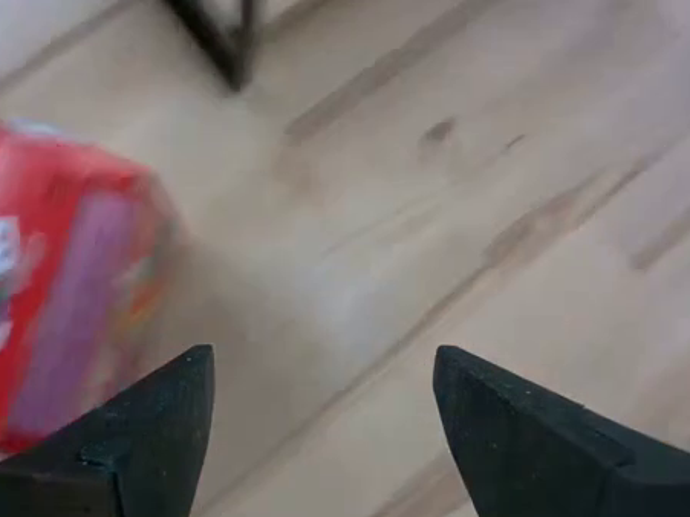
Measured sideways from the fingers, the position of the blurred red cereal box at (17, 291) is 3 in left.
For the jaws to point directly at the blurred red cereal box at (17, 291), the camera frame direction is up.
